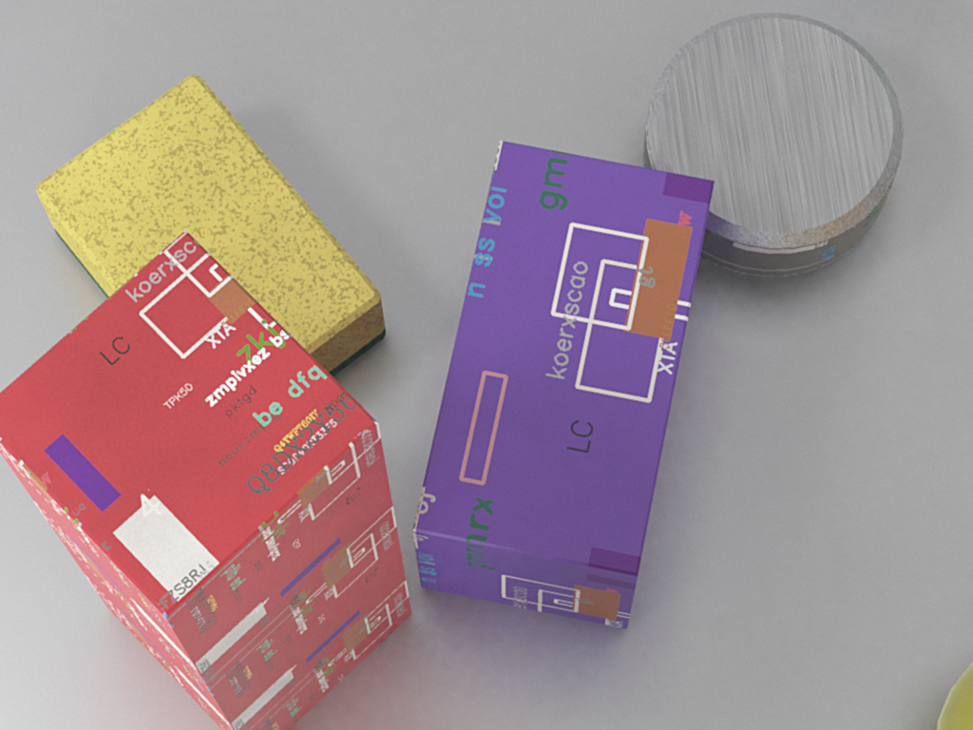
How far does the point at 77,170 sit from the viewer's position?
82.8 cm

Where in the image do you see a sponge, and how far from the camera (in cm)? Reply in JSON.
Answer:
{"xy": [223, 209], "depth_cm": 82.4}

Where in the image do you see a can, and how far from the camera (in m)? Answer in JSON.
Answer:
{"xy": [778, 140], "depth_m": 0.834}

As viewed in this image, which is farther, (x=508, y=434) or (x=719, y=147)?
(x=719, y=147)

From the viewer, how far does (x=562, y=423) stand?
2.500 ft

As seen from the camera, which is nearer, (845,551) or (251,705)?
(251,705)

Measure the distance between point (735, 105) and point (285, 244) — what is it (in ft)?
0.512

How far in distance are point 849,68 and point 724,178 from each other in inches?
2.28

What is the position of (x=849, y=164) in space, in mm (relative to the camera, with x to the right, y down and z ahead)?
(119, -66, 831)

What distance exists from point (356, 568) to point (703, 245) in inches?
7.69

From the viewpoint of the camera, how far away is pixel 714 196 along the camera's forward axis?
82.8 cm

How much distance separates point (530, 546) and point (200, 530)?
165 millimetres

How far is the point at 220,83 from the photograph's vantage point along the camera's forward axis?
2.888ft

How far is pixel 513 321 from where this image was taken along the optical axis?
0.772m

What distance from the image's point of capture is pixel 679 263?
778mm

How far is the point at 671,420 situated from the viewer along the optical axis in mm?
841

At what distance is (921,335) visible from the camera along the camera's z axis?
2.785ft

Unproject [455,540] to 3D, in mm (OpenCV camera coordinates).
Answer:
(-9, 52, 753)

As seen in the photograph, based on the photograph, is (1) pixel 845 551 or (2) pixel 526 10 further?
(2) pixel 526 10
